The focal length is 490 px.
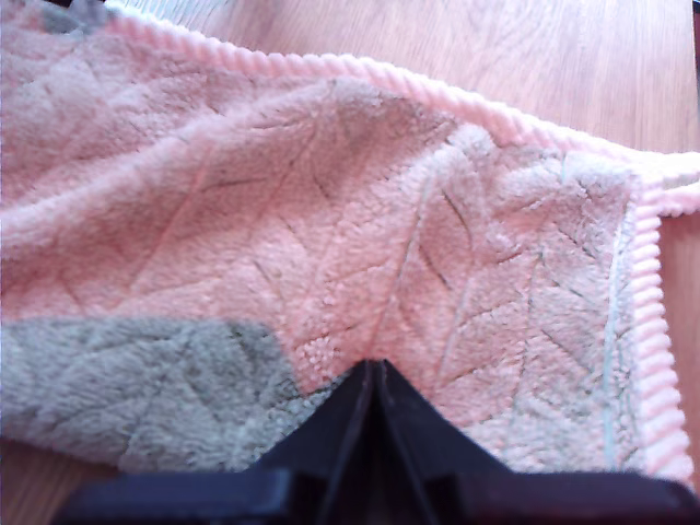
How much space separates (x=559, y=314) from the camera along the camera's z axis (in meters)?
0.139

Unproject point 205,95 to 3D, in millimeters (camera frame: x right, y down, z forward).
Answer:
(-47, -53, 153)

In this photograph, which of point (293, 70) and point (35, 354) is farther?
point (293, 70)

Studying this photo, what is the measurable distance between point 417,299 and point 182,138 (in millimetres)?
81

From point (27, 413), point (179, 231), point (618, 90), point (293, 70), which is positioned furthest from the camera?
point (618, 90)

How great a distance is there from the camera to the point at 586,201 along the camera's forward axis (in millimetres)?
155

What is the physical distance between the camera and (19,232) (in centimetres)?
12.3

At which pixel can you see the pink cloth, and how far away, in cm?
(329,219), 14.3 cm

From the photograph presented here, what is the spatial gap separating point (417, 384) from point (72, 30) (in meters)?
0.149

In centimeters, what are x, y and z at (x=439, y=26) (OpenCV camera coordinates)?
(3.3, -9.7, 20.0)

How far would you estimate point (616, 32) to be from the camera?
21.5cm

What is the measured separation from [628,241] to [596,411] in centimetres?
5.4

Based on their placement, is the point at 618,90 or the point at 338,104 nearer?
the point at 338,104

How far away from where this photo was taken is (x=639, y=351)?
133 millimetres

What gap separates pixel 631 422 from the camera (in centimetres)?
12.5

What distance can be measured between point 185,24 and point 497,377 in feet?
0.529

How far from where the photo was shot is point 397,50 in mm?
191

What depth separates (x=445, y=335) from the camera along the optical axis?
133 millimetres
